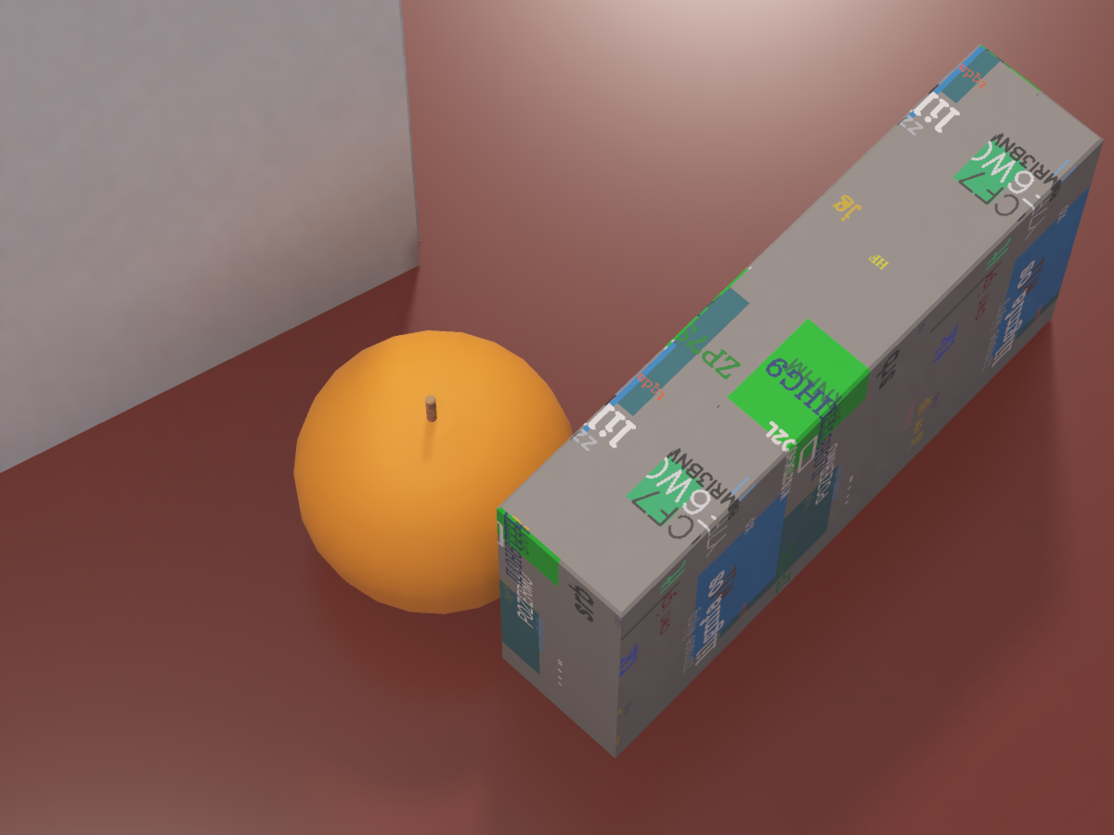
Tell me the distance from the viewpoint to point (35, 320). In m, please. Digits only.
0.840
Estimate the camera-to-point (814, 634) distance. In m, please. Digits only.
0.880
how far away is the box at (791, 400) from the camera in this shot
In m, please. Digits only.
0.799
